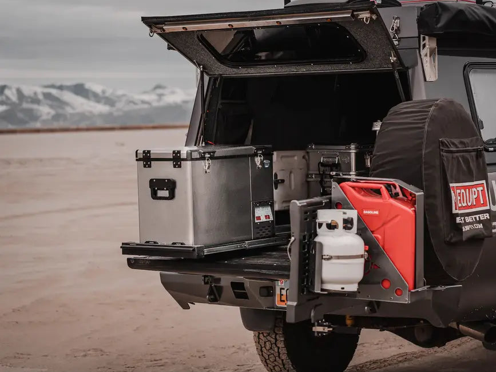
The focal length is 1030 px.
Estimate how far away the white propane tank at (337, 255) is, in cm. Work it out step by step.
Edge pixels: (335, 208), (346, 292)
Actual size ≈ 38.1 cm
Size in the image = sqrt((346 - 335)^2 + (292 - 208)^2) = 85 px
Distance from the camera = focal length * actual size / size in the image = 1030 * 38.1 / 85 = 461.7 cm
